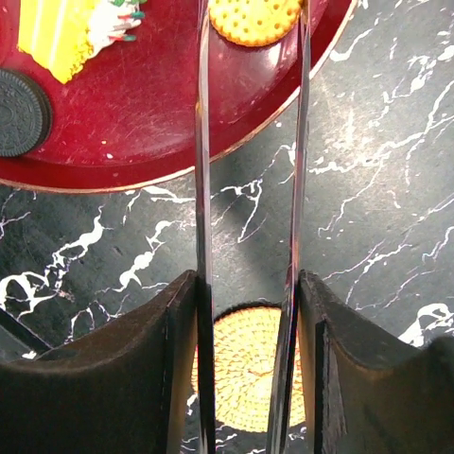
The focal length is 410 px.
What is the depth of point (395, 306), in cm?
27.3
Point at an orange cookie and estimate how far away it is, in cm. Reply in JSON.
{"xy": [253, 23], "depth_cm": 19.9}
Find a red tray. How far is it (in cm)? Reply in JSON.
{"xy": [116, 147], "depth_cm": 23.0}
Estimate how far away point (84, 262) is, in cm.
25.4
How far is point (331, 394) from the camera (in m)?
0.070
